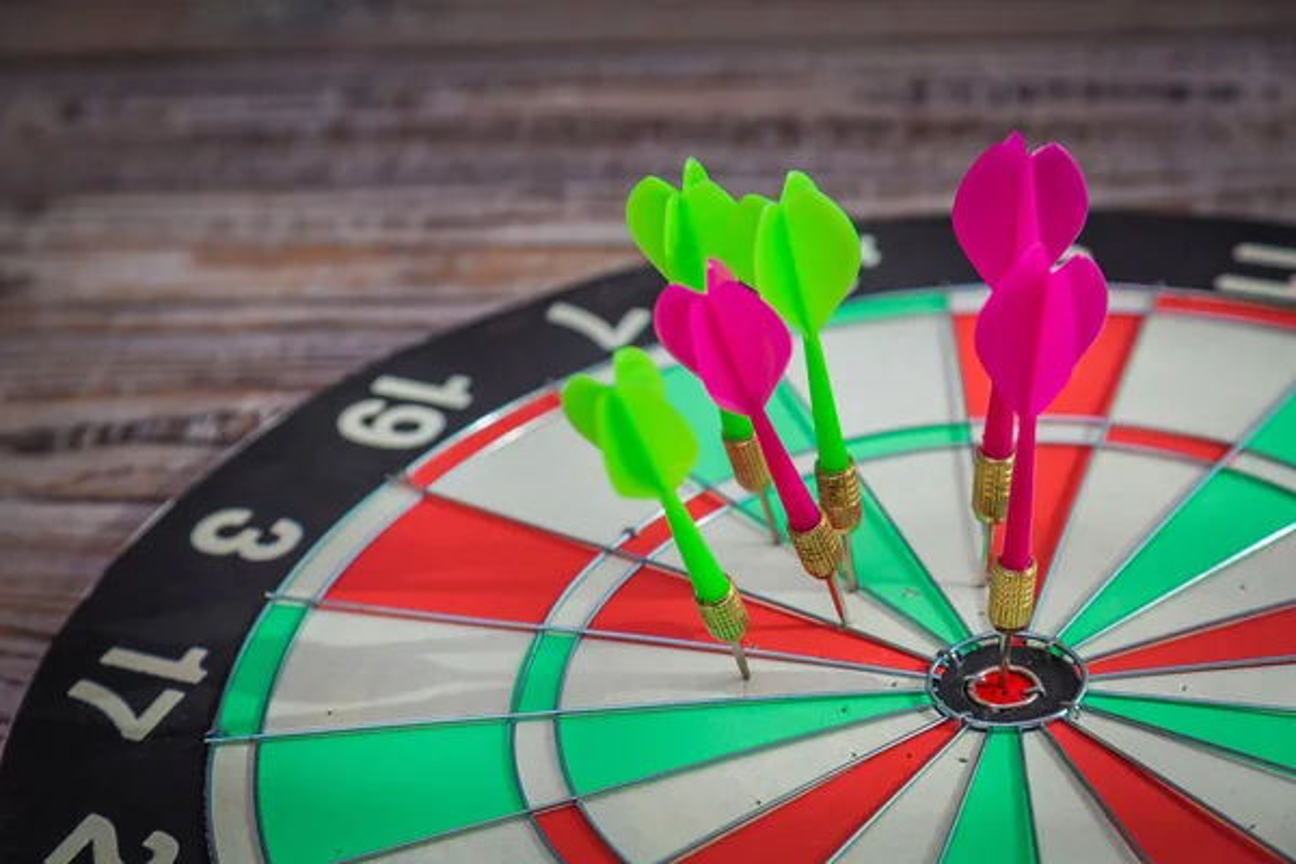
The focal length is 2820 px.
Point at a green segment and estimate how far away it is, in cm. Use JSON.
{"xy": [705, 735], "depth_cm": 61.4}
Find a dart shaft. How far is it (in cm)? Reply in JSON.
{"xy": [1022, 502], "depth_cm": 58.3}
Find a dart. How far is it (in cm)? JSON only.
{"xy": [994, 245], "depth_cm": 58.9}
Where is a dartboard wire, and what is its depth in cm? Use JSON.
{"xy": [543, 713], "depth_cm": 63.0}
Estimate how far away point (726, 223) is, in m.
0.59
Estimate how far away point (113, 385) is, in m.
0.82
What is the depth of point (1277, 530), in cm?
64.8
